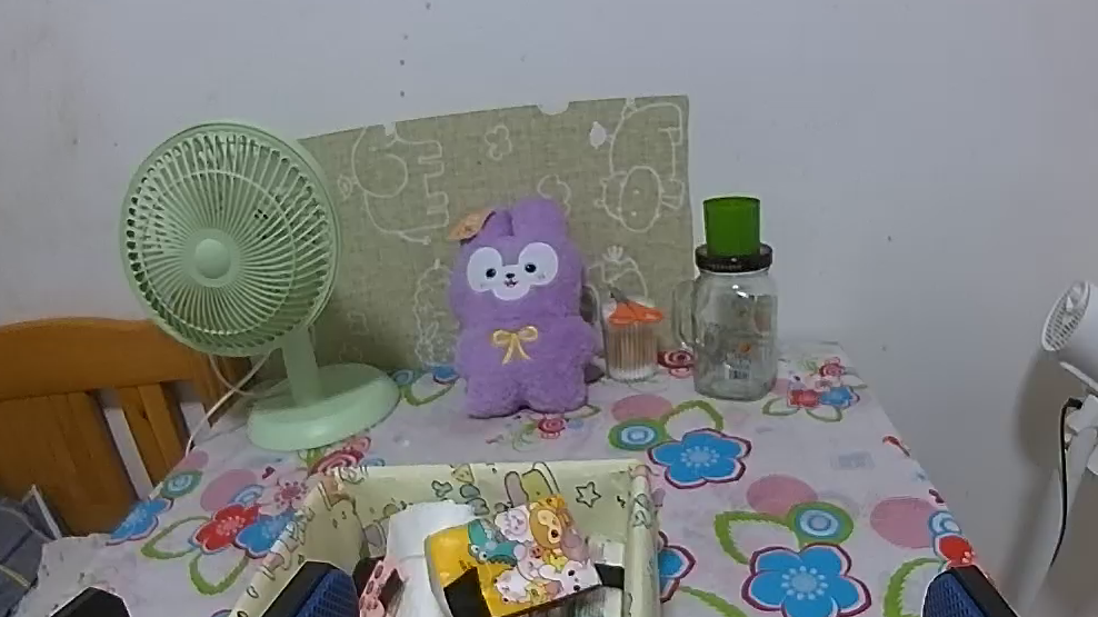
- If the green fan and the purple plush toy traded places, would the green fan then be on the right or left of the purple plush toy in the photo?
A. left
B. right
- B. right
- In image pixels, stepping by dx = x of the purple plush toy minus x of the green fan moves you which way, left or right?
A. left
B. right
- B. right
